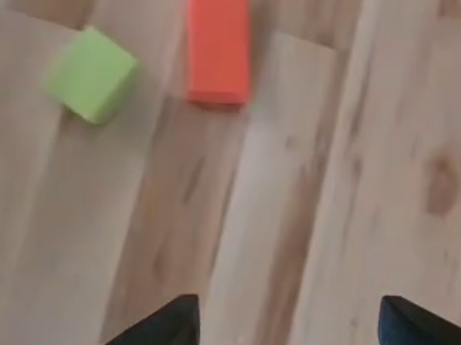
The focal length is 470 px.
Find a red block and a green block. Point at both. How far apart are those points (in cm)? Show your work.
Red block: at (219, 6), depth ≈ 22.8 cm
Green block: at (92, 74), depth ≈ 21.2 cm
Gap in the image plane ≈ 6.9 cm
Depth gap = 22.8 - 21.2 = 1.6 cm
Distance = √(gap in the image plane² + depth gap²) = √(6.9² + 1.6²) = 7.1 cm
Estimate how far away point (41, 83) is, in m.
0.225
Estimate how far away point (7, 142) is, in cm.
21.9
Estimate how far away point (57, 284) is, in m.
0.217
